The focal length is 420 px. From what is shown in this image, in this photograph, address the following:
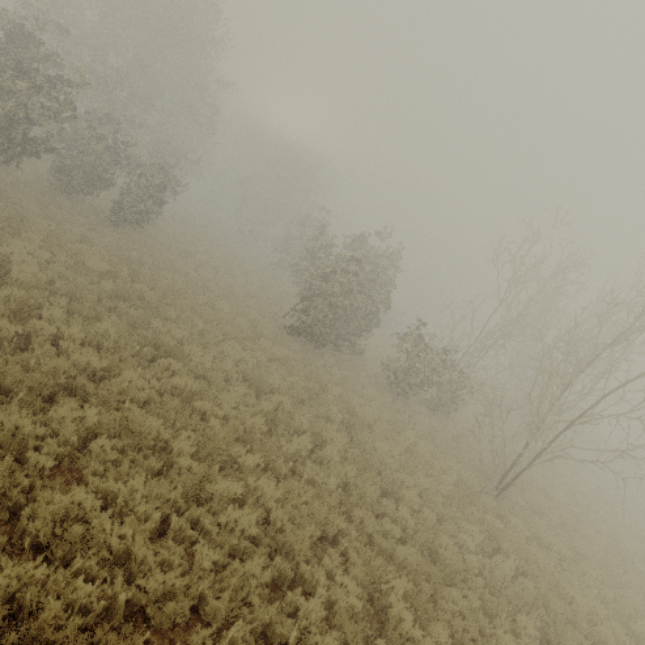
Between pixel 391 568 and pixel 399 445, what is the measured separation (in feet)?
18.7

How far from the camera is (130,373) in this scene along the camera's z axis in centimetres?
897

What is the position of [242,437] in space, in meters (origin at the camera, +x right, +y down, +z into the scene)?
(-1.78, 2.59, 9.74)

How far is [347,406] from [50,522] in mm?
10598

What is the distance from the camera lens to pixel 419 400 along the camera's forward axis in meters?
21.7

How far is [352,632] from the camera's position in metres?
5.88

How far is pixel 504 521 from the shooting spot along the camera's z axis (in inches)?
520

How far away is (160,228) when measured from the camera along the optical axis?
26.6 metres

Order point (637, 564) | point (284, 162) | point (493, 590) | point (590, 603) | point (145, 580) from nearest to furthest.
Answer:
point (145, 580), point (493, 590), point (590, 603), point (637, 564), point (284, 162)

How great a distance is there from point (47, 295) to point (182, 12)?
25482 millimetres

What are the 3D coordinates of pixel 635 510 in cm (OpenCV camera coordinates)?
(1990, 1192, 2609)

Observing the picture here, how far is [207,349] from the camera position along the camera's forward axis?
12.5 m

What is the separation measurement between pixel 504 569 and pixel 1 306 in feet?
39.2

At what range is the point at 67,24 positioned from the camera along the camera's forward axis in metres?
25.7

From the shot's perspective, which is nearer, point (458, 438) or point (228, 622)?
point (228, 622)

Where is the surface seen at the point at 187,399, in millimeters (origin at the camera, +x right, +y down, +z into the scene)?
(-3093, 1766, 9971)

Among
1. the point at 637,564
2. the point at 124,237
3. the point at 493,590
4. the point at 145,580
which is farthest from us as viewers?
the point at 124,237

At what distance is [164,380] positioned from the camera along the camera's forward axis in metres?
9.90

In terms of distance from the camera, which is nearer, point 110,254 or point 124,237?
point 110,254

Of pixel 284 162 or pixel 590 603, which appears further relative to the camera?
pixel 284 162

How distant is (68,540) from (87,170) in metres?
21.2

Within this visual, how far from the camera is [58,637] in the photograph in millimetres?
4162

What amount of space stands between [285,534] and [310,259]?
787 inches
